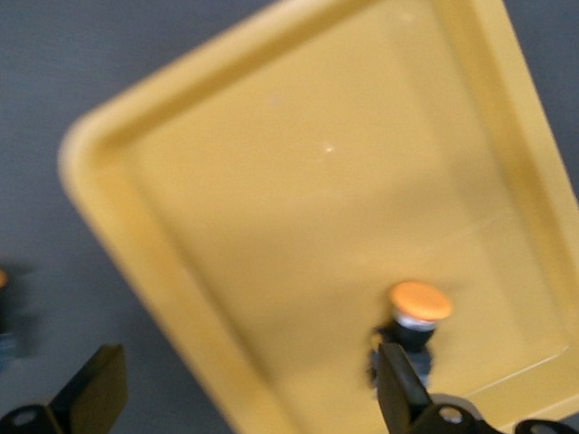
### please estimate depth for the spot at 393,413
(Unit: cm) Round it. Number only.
13

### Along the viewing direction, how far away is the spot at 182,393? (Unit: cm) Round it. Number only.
33

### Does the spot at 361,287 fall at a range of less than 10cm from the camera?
no

